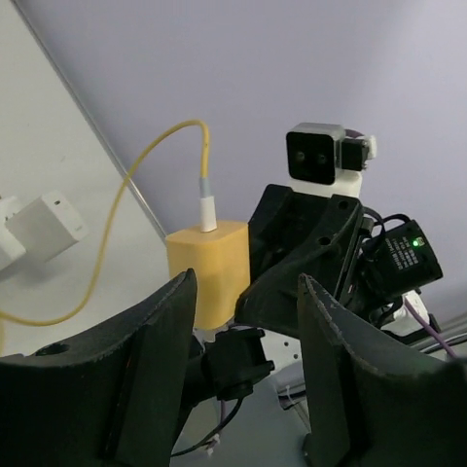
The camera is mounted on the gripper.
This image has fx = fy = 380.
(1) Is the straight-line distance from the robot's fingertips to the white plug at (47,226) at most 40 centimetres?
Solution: Yes
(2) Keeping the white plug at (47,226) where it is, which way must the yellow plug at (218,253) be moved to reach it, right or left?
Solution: Left
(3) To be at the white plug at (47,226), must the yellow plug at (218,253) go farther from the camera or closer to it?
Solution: Farther
